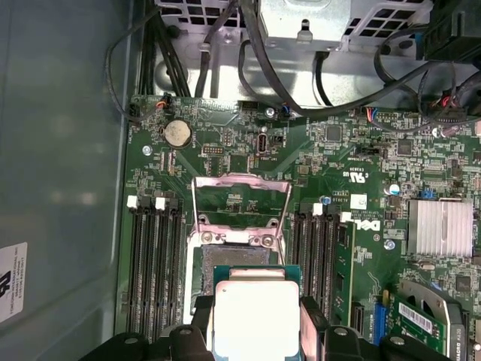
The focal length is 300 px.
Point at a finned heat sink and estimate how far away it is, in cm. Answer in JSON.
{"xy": [440, 226], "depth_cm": 22.4}
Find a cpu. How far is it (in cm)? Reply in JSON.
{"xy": [251, 311], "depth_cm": 14.6}
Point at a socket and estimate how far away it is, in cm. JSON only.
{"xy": [231, 259], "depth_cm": 22.6}
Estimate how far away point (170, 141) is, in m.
0.228
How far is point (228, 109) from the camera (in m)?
0.236
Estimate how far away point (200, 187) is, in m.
0.233
